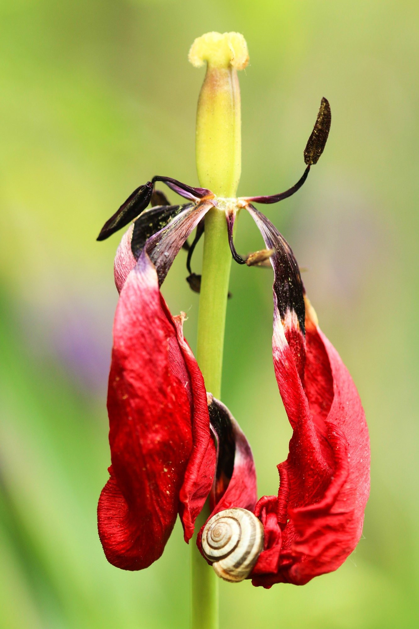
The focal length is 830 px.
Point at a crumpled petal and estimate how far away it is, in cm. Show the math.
Pixel: (314, 442)
Edges: (267, 219), (317, 574)
Size in pixels = √((317 − 267)² + (574 − 219)²) = 359 px
Real size ≈ 5.7 cm
Distance = focal length × real size ÷ size in pixels = 830 × 5.7 ÷ 359 = 13.2 cm
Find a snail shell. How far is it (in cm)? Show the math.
Pixel: (233, 542)
Edges: (229, 580), (236, 507)
Size in pixels = √((236 − 229)² + (580 − 507)²) = 73 px
Real size ≈ 1.1 cm
Distance = focal length × real size ÷ size in pixels = 830 × 1.1 ÷ 73 = 12.5 cm
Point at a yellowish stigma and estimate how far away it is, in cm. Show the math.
Pixel: (219, 110)
Edges: (219, 32), (219, 195)
Size in pixels = 195 − 32 = 163 px
Real size ≈ 2.8 cm
Distance = focal length × real size ÷ size in pixels = 830 × 2.8 ÷ 163 = 14.3 cm
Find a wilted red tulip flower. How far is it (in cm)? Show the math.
Pixel: (204, 431)
Edges: (170, 178), (264, 585)
Size in pixels = √((264 − 170)² + (585 − 178)²) = 418 px
Real size ≈ 6.5 cm
Distance = focal length × real size ÷ size in pixels = 830 × 6.5 ÷ 418 = 12.9 cm
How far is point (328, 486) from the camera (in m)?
0.128
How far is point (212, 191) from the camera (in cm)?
14.1
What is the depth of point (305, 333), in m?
0.148
